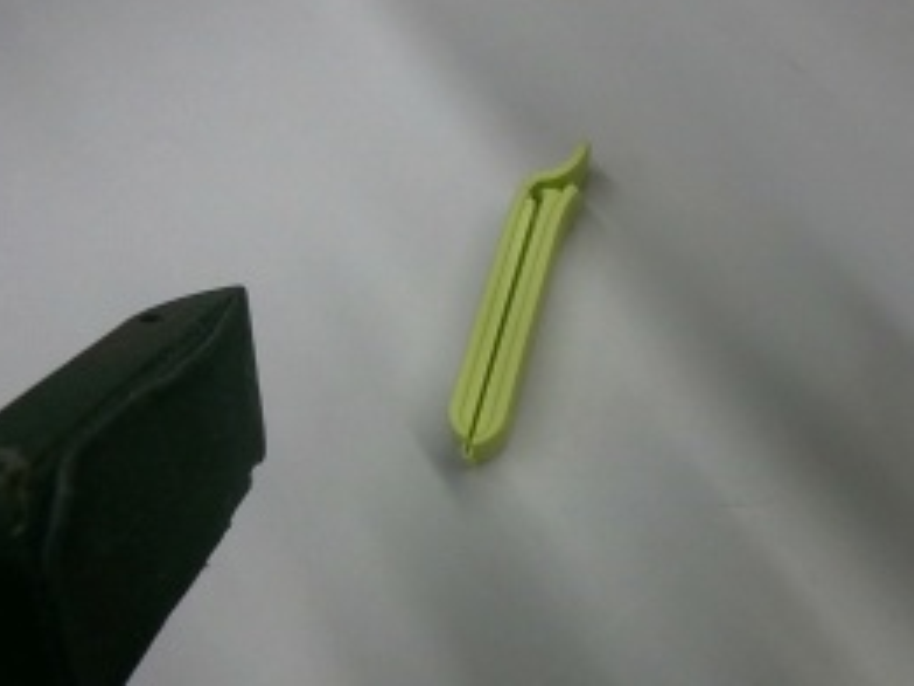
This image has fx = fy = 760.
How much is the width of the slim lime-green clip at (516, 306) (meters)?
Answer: 0.011
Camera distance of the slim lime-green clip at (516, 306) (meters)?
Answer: 0.140
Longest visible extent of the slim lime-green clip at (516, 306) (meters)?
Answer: 0.059
